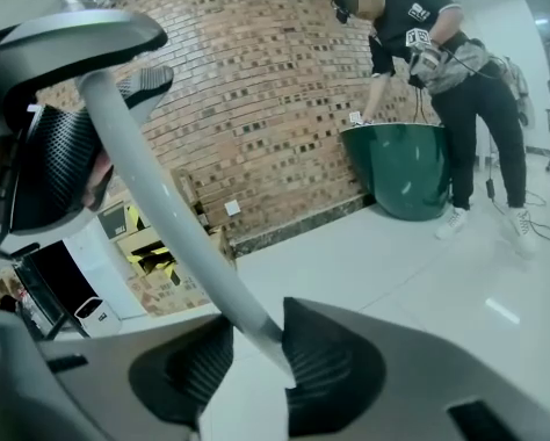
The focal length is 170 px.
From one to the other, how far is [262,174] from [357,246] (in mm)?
782

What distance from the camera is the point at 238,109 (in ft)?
3.297

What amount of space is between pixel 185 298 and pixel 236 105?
4.074 feet

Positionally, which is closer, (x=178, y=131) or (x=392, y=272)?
(x=392, y=272)

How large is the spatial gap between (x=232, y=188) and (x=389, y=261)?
1051 mm

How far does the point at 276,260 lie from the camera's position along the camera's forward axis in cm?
115.7

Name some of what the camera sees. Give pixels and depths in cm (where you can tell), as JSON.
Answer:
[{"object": "pole", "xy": [163, 210]}, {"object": "green bin", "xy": [411, 171], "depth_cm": 83.1}]

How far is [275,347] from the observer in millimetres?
98

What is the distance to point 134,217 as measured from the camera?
74.1 centimetres

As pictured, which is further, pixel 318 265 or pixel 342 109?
pixel 342 109

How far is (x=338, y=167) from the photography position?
4.310 feet

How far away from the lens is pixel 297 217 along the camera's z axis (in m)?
1.357

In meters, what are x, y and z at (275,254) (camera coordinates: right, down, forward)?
(0.005, 0.242, 1.220)

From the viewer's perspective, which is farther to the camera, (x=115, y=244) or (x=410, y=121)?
(x=410, y=121)

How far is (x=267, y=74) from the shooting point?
3.182 ft

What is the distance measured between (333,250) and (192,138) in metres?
1.160

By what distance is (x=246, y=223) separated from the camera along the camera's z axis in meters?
1.265

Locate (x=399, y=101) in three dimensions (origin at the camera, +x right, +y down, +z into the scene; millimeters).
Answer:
(1193, -1093, 1272)
